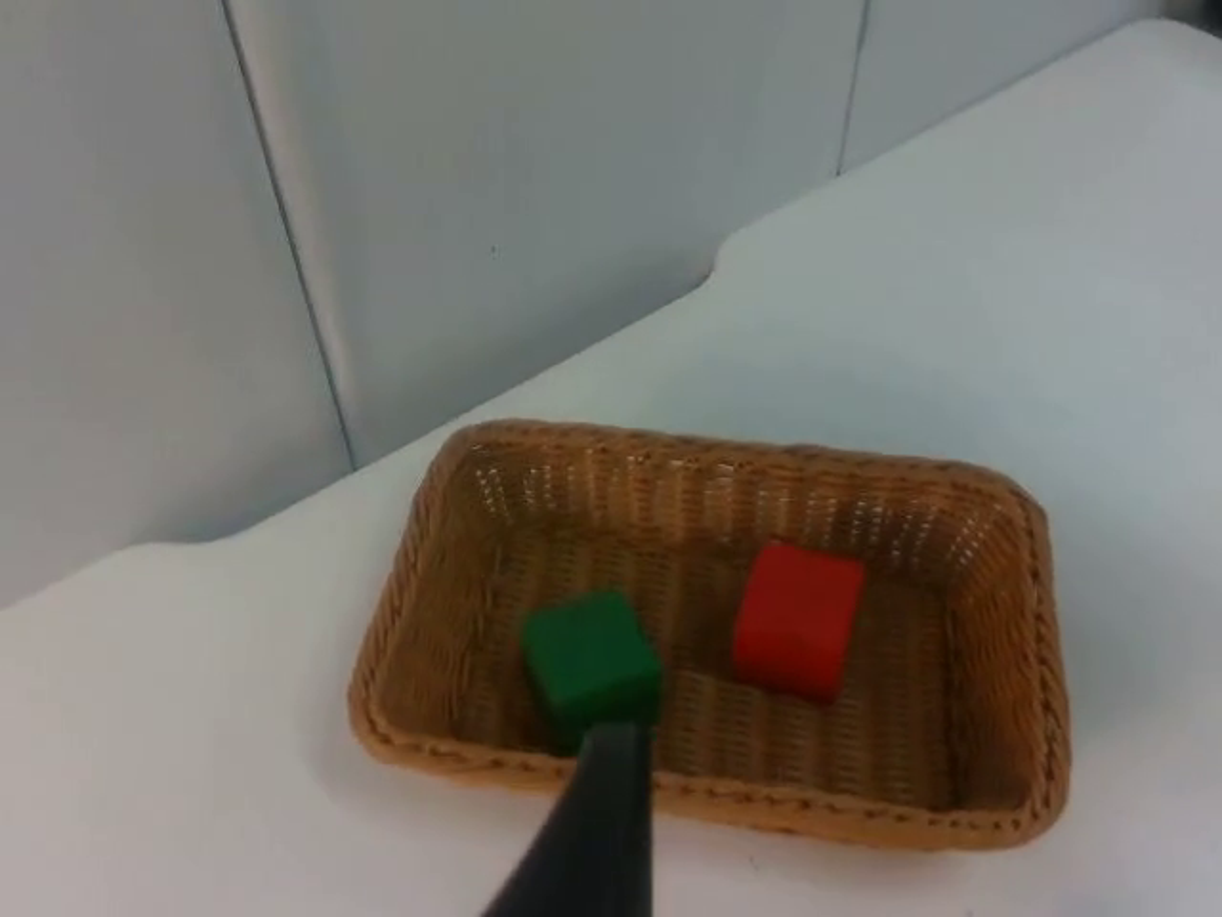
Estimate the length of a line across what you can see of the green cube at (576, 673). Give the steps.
Real span ≈ 5.3 cm
Edge pixels: (536, 687), (652, 649)
Span in the image = √((652 - 536)² + (687 - 649)²) = 122 px
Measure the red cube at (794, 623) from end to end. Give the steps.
Real span ≈ 6.6 cm
Edge pixels: (780, 690), (811, 550)
Span in the image = √((811 - 780)² + (690 - 550)²) = 143 px
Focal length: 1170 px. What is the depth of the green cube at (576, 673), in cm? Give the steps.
Depth = focal length · real span / span in the image = 1170 · 5.3 / 122 = 50.8 cm
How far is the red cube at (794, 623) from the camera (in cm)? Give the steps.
Depth = focal length · real span / span in the image = 1170 · 6.6 / 143 = 54.0 cm
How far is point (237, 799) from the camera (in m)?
0.531
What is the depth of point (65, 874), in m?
0.509
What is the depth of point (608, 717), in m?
0.512
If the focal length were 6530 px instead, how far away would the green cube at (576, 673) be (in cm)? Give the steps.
Depth = focal length · real span / span in the image = 6530 · 5.3 / 122 = 283.7 cm
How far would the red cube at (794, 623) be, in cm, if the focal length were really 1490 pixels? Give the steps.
Depth = focal length · real span / span in the image = 1490 · 6.6 / 143 = 68.8 cm
